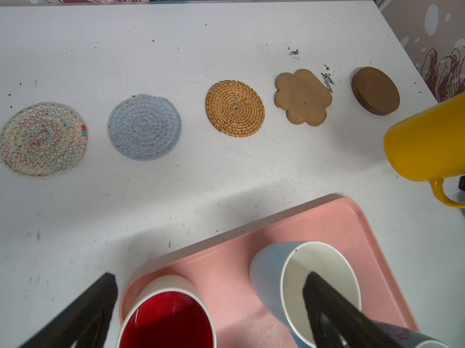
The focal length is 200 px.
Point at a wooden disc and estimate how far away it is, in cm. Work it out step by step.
Pixel: (375, 91)
Edge pixels: (358, 71), (393, 111)
Apparent span = √((393 - 358)² + (111 - 71)²) = 53 px
Real span ≈ 10.8 cm
Depth = focal length · real span / apparent span = 200 · 10.8 / 53 = 40.8 cm
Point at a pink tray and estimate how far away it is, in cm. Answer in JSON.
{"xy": [334, 222], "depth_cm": 31.8}
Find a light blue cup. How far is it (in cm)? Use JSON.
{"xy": [282, 265], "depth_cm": 18.1}
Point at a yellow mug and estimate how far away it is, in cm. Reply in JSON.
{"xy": [437, 144], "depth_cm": 22.0}
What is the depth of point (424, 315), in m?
0.304
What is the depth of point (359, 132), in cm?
39.1
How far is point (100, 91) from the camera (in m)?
0.310
